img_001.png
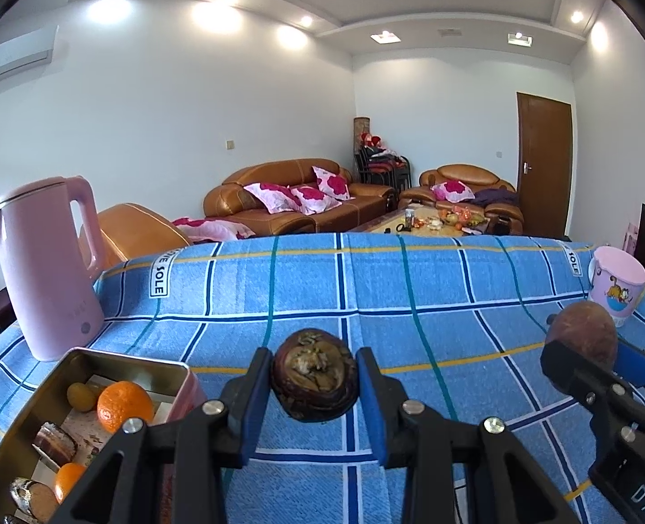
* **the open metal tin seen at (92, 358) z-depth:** 0.170 meters
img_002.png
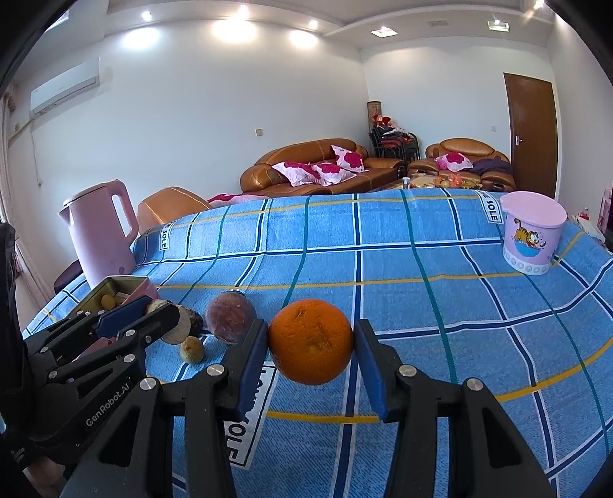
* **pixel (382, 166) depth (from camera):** 2.899 meters
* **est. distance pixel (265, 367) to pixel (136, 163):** 2.335 meters
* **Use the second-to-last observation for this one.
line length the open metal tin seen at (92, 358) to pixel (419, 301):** 0.339 meters
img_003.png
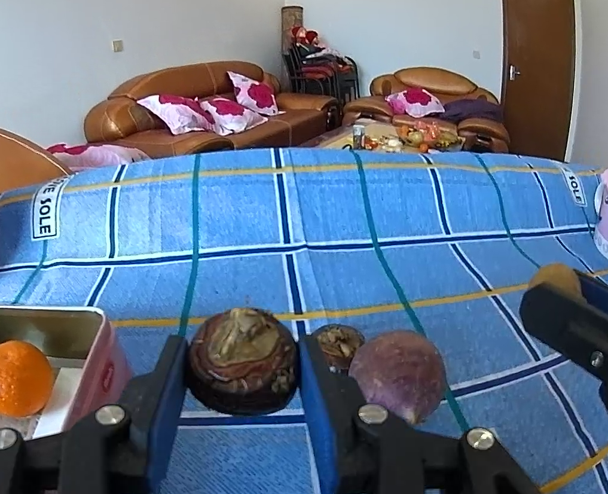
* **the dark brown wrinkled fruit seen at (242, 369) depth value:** 0.100 meters
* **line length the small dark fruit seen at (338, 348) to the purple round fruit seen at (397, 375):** 0.047 meters
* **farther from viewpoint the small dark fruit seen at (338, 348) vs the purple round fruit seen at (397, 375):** the small dark fruit
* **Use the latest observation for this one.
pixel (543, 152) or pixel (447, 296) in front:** pixel (447, 296)
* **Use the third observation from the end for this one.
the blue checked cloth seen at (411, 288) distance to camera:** 0.299 meters
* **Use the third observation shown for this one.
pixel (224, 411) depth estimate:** 0.100 meters
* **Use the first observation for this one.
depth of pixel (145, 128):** 1.675 meters
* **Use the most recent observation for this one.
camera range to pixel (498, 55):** 3.143 meters
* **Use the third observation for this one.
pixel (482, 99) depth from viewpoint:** 2.989 meters
